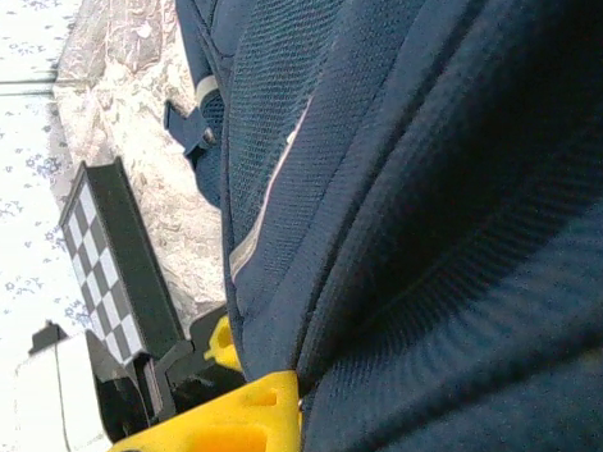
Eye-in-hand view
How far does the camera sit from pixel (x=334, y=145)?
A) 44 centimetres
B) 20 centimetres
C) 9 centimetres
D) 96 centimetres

C

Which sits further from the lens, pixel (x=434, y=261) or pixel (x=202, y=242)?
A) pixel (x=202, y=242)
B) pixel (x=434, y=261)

A

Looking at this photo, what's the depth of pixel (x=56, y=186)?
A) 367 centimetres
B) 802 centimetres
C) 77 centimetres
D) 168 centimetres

C

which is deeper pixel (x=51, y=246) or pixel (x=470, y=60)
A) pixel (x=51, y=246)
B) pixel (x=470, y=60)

A

